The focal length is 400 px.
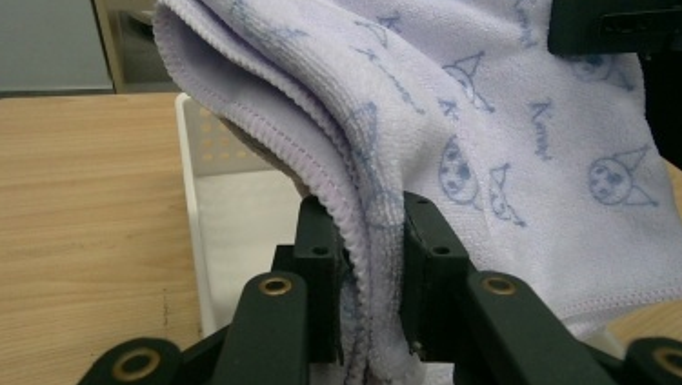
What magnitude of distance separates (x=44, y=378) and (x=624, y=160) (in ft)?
1.06

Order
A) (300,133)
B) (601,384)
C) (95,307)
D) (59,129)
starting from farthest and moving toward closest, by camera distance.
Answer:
(59,129) → (95,307) → (300,133) → (601,384)

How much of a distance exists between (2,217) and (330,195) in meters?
0.33

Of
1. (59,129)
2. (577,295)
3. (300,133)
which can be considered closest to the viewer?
(300,133)

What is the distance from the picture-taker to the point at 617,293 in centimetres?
15.8

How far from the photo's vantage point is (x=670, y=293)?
0.505 feet

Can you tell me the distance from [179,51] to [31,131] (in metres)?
0.37

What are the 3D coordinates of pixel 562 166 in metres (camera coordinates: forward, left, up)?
(0.177, -0.097, 0.011)

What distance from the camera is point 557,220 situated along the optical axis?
17.2 cm

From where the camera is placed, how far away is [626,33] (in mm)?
152

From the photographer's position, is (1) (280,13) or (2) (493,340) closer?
(2) (493,340)

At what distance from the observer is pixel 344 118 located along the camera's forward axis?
0.09 meters

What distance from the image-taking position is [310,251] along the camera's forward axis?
7.8cm

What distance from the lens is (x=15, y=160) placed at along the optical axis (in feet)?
1.10

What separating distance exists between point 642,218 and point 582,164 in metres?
0.03

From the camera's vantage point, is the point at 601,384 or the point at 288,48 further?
the point at 288,48

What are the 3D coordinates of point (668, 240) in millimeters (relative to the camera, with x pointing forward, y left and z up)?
(166, -134, -20)

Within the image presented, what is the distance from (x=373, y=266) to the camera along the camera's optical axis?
92 millimetres

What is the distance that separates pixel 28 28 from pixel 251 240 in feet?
3.93

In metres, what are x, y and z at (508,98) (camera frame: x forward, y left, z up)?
(0.176, -0.073, 0.041)

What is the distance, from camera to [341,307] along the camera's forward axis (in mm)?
91

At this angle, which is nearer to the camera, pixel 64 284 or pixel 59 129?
pixel 64 284

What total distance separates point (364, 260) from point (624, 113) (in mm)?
147
